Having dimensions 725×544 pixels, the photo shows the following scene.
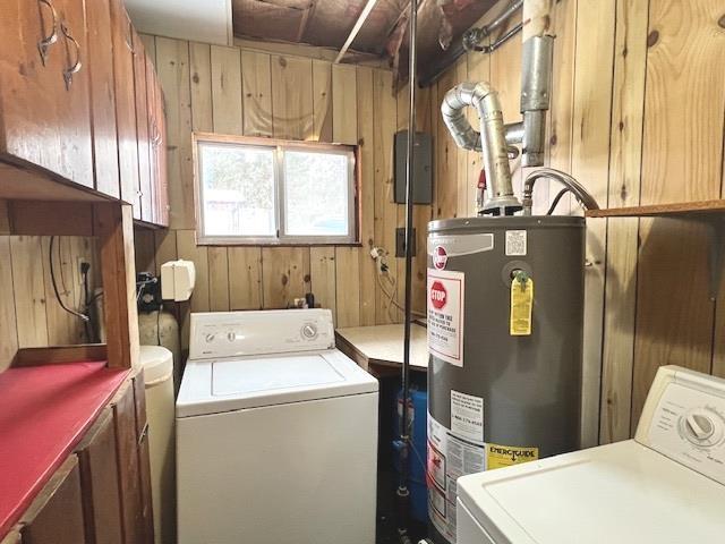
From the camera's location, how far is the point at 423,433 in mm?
1742

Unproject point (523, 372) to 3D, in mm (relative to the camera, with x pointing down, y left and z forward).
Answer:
(273, -440, 1036)

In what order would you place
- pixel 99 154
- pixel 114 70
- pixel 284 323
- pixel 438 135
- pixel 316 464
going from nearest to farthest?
pixel 99 154 < pixel 114 70 < pixel 316 464 < pixel 284 323 < pixel 438 135

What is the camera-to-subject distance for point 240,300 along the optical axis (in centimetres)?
224

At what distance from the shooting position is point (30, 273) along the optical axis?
127 cm

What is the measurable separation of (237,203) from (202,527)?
1632 mm

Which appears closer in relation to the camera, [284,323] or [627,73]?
[627,73]

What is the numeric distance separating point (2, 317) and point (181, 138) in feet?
4.34

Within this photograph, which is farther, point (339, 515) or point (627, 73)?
point (339, 515)

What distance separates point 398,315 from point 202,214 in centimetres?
138

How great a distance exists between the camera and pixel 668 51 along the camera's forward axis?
1.07 meters

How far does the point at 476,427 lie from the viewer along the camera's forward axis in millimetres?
1090

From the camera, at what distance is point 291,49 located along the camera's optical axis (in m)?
2.29

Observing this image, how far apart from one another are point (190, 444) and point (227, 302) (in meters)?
1.04

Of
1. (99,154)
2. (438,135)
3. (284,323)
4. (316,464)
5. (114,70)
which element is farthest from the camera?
(438,135)

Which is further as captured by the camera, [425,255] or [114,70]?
[425,255]

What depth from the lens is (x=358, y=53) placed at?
2338mm

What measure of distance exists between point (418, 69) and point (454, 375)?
1.99m

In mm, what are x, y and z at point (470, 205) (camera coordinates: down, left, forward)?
(-361, -590, 2074)

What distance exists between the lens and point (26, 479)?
614 mm

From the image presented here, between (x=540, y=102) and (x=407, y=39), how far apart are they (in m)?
1.00

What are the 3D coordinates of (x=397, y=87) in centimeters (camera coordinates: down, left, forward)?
(-118, -22, 244)

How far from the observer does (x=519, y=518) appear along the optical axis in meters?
0.67
